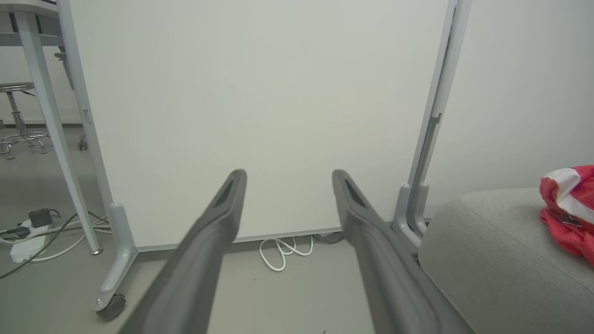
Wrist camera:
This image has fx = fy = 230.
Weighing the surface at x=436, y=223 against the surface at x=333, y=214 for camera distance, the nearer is the surface at x=436, y=223.
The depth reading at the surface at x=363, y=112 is seventy centimetres.
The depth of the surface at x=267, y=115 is sixty-four centimetres.
